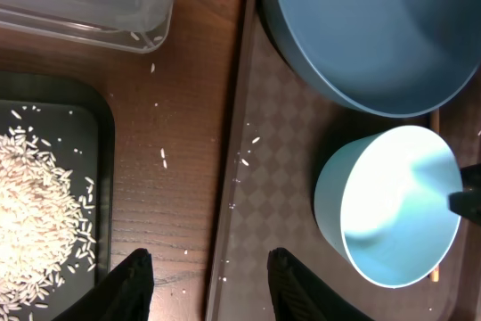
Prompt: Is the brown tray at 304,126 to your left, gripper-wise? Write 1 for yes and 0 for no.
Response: 0

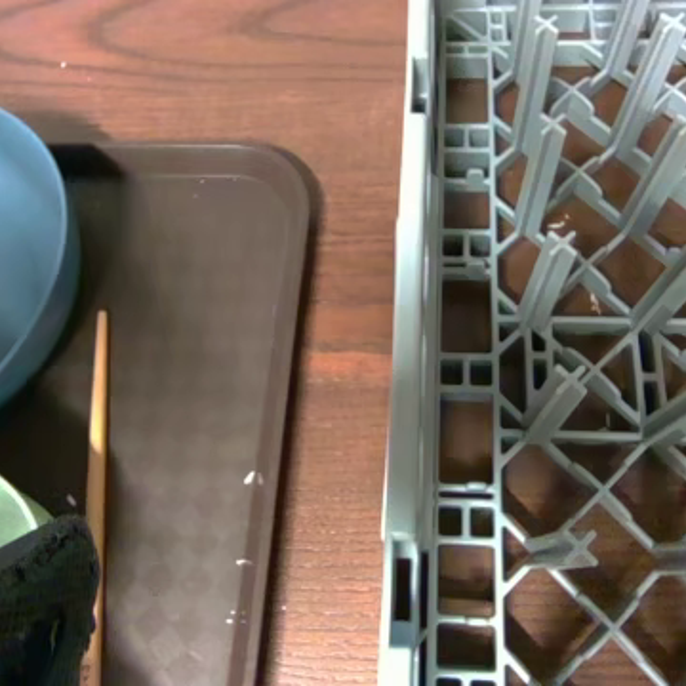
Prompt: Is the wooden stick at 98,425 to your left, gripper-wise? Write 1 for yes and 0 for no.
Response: 1

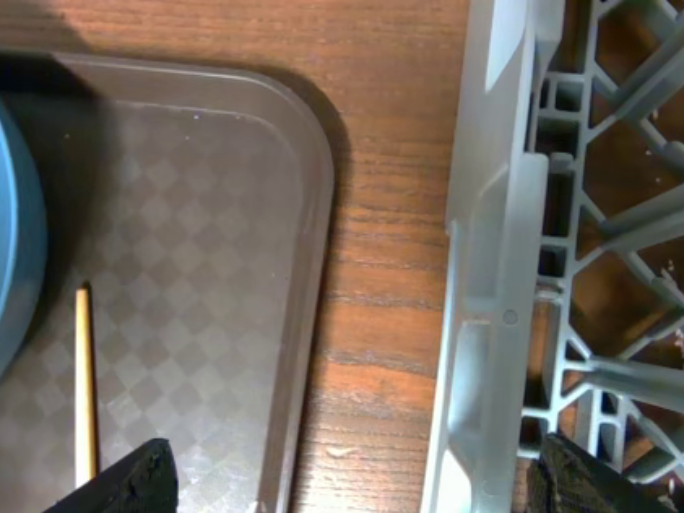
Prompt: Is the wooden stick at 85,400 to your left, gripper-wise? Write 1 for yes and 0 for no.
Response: 1

